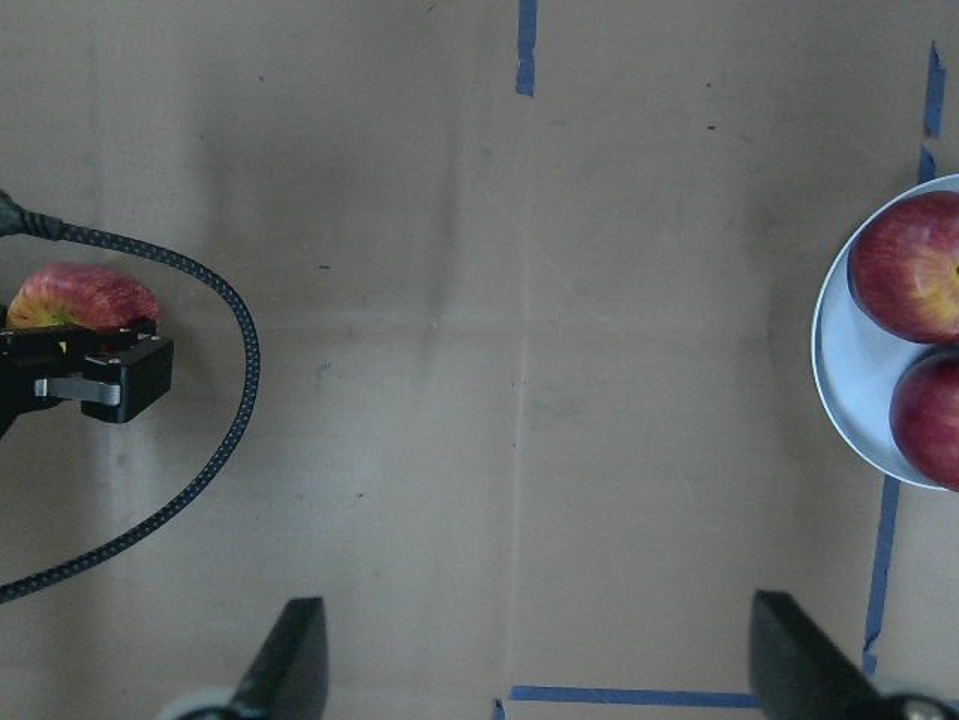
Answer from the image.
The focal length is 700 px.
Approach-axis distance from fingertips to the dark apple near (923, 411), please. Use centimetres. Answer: 22.3 centimetres
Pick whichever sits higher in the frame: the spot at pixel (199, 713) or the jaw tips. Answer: the jaw tips
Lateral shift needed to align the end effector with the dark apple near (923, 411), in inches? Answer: 8.9 inches right
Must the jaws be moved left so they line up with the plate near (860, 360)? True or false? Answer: false
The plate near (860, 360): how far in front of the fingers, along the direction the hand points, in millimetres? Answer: 259 millimetres
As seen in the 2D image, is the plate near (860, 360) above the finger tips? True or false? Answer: true
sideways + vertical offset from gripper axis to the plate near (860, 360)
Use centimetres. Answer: 21.0 centimetres right, 3.2 centimetres up
